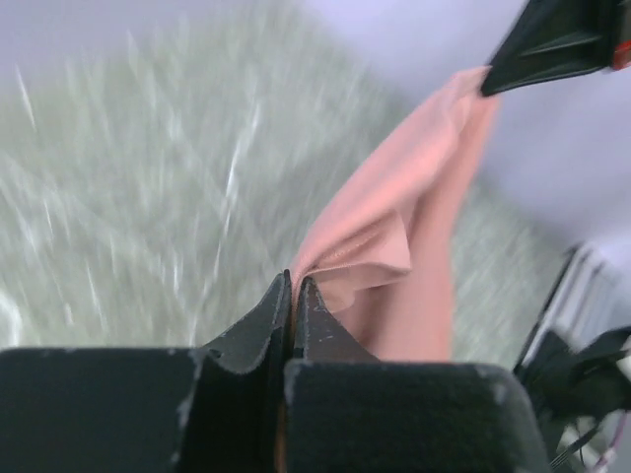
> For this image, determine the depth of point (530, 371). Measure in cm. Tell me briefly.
In camera coordinates, point (530, 371) has a depth of 52.0 cm.
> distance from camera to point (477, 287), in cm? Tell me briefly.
Measured from the camera, point (477, 287) is 57.4 cm away.
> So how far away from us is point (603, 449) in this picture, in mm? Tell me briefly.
The camera is separated from point (603, 449) by 505 mm.
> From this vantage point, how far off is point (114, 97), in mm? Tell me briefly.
Seen from the camera, point (114, 97) lies at a depth of 532 mm.
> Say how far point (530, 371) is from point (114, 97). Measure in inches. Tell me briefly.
The distance from point (530, 371) to point (114, 97) is 27.0 in.
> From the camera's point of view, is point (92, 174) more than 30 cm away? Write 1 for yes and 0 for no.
1
